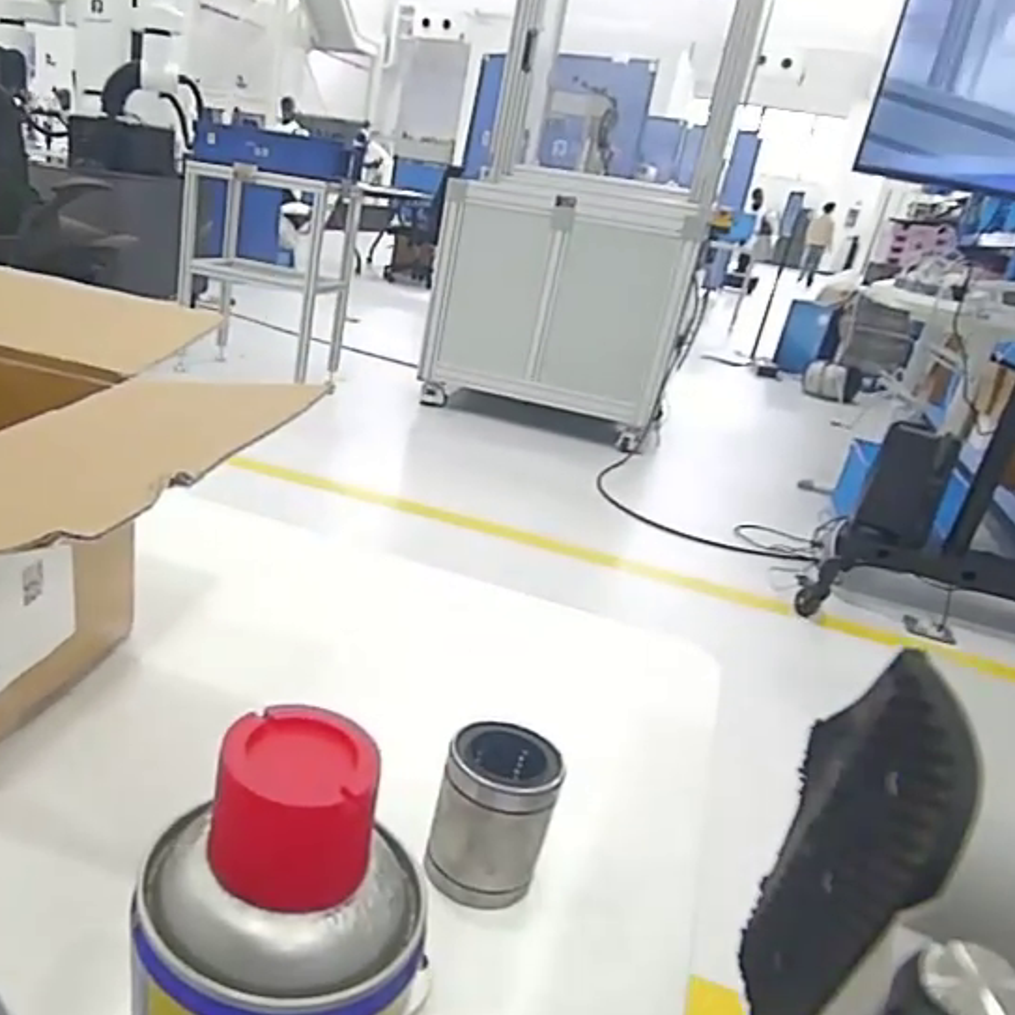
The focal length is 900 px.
1. Which side of the photo is the red cap at pixel 298,772 not on, right or left?
Right
2. Is the red cap at pixel 298,772's center x pixel coordinate greater than the cylinder at pixel 522,780's?
No
3. For someone opposite the camera, to bring the cylinder at pixel 522,780 closer to the spray can at pixel 281,911, should I say move it to your left or right?
Right
